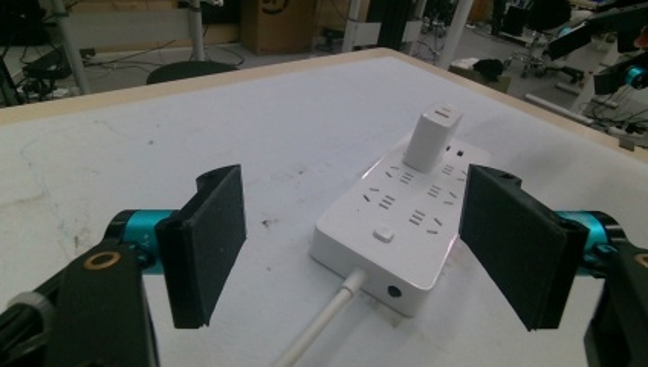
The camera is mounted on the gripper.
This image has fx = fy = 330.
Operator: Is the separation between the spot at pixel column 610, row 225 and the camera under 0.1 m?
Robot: yes
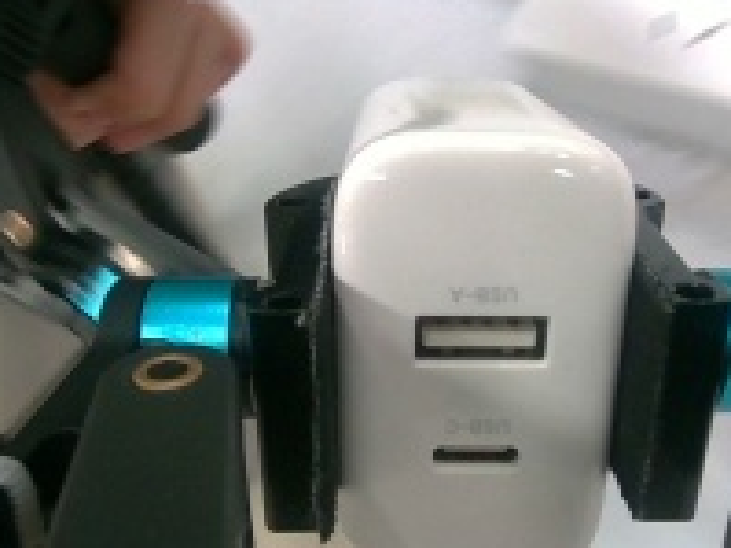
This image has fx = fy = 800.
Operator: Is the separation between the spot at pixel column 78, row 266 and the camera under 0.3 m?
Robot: yes
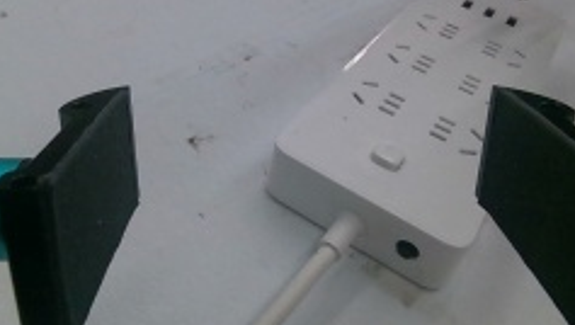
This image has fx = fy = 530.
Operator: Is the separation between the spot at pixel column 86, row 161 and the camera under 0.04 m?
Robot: no
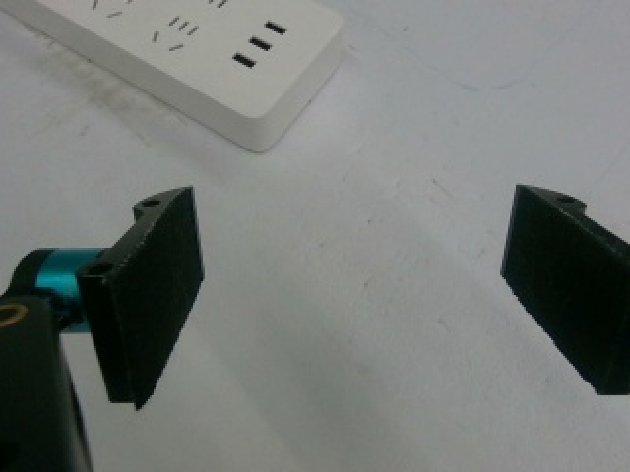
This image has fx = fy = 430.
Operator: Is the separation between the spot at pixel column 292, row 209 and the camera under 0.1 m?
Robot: no
